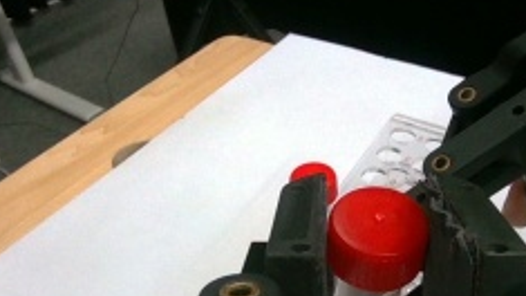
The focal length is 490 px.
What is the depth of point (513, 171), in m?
0.14
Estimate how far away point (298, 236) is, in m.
0.08
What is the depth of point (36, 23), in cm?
200.9
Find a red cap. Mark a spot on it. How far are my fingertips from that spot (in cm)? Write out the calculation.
Where the fingertips would meet: at (372, 232), depth ≈ 11.4 cm
Red cap: at (379, 227), depth ≈ 8.9 cm
Forward = object depth - fingertip depth = 8.9 - 11.4 = -2.5 cm
Right of the fingertips ≈ -0.1 cm
Down from the fingertips ≈ -0.2 cm
Distance = √(forward² + right² + down²) = √((-2.5)² + (-0.1)² + (-0.2)²) = 2.5 cm
